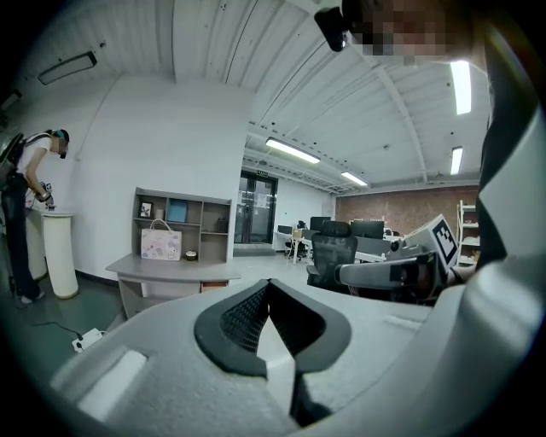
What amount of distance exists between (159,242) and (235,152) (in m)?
1.145

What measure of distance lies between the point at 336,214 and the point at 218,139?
16.653 feet

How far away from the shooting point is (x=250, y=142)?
8.552 feet

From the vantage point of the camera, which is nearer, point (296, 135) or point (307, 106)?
point (307, 106)

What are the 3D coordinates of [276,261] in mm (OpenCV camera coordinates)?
(135, 1184, 3338)

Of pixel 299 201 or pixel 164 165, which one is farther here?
pixel 299 201

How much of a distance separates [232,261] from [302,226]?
10.671 ft

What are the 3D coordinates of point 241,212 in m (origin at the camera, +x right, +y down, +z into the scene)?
(-0.911, -0.163, 3.738)

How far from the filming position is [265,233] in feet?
13.435

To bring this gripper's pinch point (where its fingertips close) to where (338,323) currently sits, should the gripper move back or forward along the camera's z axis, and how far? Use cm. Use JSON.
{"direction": "back", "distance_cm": 6.4}

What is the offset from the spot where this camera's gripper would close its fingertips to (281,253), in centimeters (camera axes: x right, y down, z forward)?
(30.1, 112.8, 405.7)

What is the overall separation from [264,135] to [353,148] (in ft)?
6.297

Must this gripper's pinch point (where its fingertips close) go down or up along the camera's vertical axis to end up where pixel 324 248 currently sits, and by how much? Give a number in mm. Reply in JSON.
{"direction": "down", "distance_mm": 269}

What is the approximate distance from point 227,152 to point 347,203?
488.3 centimetres

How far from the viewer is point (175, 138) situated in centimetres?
98.8

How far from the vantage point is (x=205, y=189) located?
3.774 ft

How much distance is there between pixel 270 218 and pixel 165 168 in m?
3.369

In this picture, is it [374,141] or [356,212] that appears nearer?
[374,141]

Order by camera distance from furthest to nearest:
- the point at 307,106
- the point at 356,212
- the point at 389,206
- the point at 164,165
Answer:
the point at 356,212 → the point at 389,206 → the point at 307,106 → the point at 164,165

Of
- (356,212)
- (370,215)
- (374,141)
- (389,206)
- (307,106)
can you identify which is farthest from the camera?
(356,212)

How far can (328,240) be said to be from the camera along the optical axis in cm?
126.9

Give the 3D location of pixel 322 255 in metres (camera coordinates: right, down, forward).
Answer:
(0.513, 0.389, 1.233)

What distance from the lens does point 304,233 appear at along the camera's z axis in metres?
3.033

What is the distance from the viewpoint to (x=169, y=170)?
38.91 inches

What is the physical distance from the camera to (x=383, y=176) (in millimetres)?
3135

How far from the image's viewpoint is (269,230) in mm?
4145

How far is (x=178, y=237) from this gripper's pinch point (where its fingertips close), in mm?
1173
